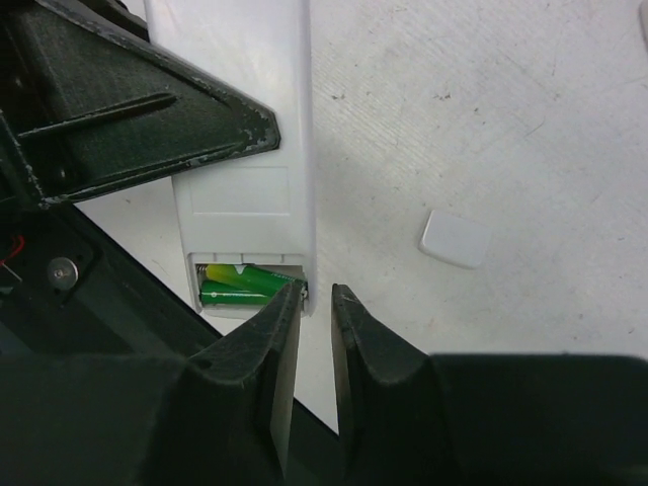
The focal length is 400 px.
- Estimate the camera-relative 3D coordinates of the green battery. Units: millimeters. Axes: x right, y up, z backward.
= (-35, -22, -168)
